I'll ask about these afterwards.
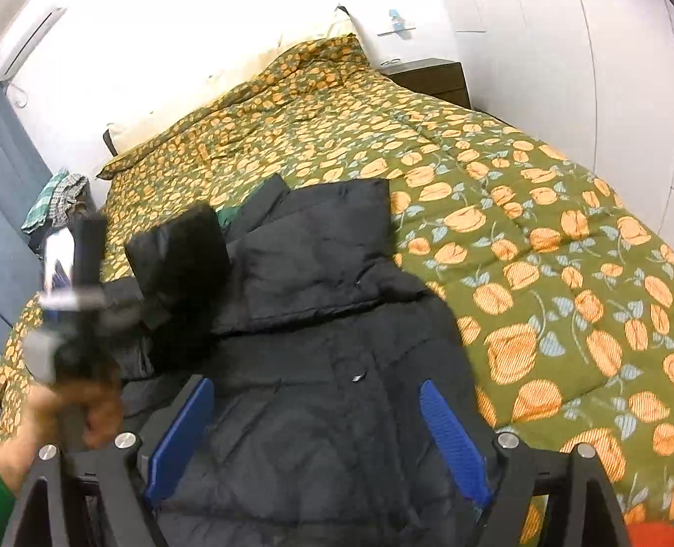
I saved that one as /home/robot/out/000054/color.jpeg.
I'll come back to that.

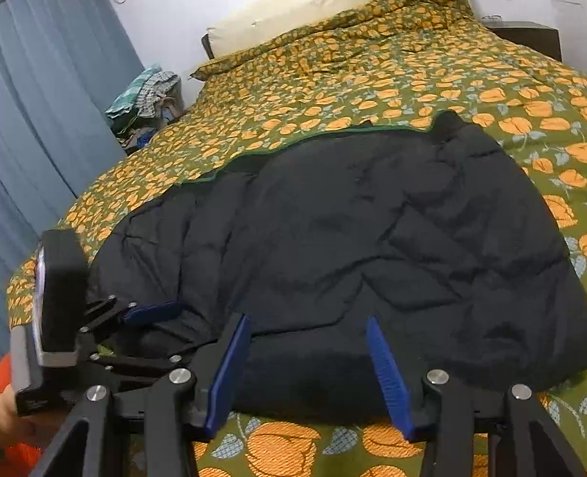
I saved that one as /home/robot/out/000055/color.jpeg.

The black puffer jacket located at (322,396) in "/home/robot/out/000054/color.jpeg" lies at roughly 19.7 cm from the camera.
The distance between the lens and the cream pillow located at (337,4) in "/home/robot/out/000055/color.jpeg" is 118.8 cm.
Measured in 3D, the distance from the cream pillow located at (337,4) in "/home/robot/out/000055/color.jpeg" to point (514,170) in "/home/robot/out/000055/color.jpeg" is 156.8 cm.
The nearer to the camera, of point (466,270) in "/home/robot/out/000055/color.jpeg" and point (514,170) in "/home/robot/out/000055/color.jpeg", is point (466,270) in "/home/robot/out/000055/color.jpeg".
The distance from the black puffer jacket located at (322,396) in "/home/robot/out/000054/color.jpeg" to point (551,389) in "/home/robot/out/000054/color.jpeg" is 17.3 cm.
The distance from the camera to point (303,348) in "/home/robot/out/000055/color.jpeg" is 15.4 cm.
